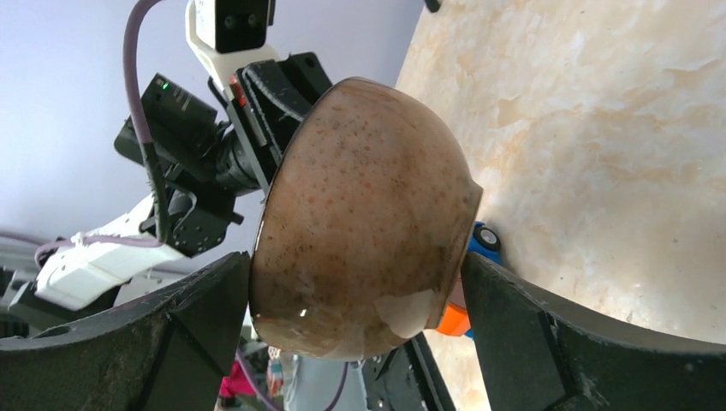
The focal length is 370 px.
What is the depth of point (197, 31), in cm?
24.0
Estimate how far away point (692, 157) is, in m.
0.193
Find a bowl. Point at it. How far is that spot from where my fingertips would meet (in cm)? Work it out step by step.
Where the fingertips would meet: pixel (353, 259), depth: about 14.9 cm
Bowl: pixel (371, 203), depth: about 12.1 cm
Ahead = object depth - fingertip depth = 12.1 - 14.9 = -2.8 cm
Right of the fingertips: about 0.7 cm
Down from the fingertips: about -2.2 cm
Distance = sqrt(ahead^2 + right^2 + down^2) = sqrt((-2.8)^2 + 0.7^2 + (-2.2)^2) = 3.6 cm
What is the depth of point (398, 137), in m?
0.128
